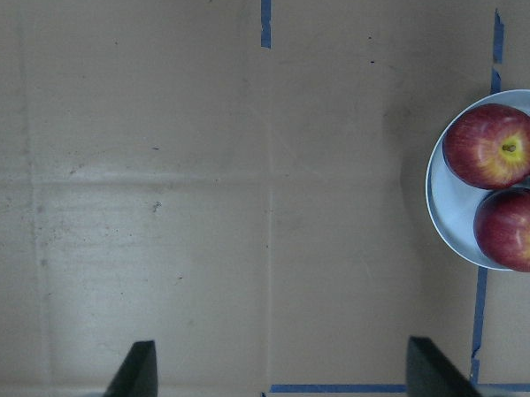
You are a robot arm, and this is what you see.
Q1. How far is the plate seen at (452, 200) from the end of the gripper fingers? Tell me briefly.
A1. Looks like 13.3 inches.

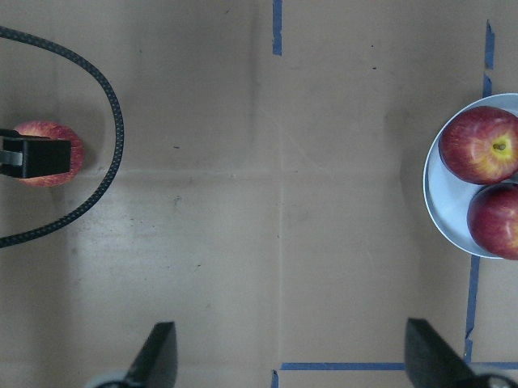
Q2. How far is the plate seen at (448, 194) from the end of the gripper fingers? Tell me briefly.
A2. Looks like 13.3 inches.

